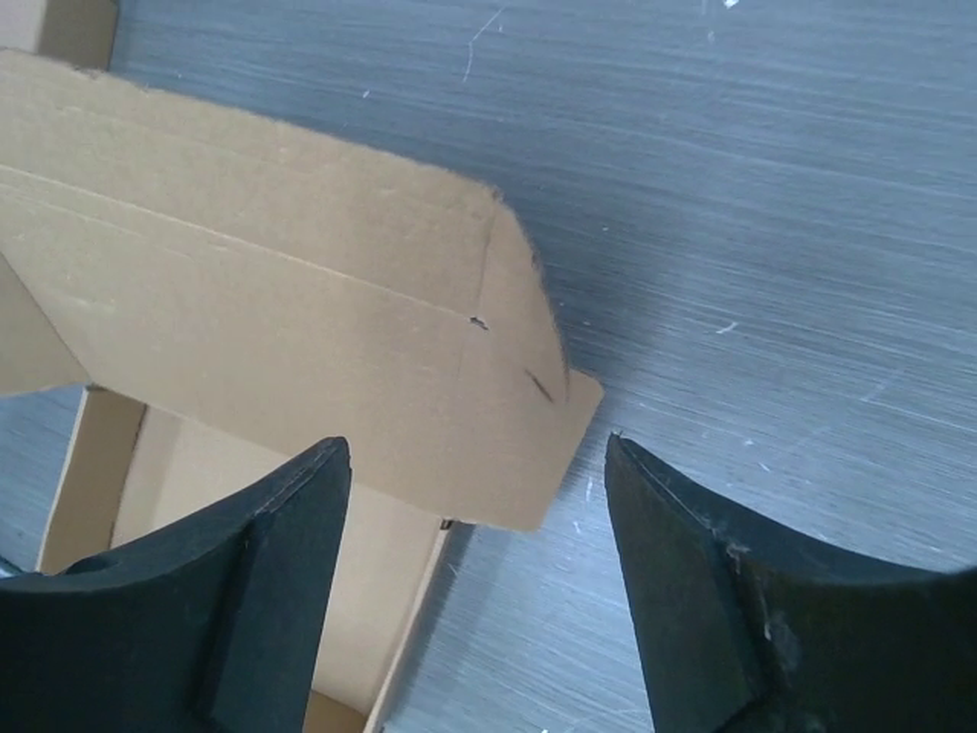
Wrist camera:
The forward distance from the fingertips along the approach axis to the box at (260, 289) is 4.2 inches.
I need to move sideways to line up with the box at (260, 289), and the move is 3.6 inches left.
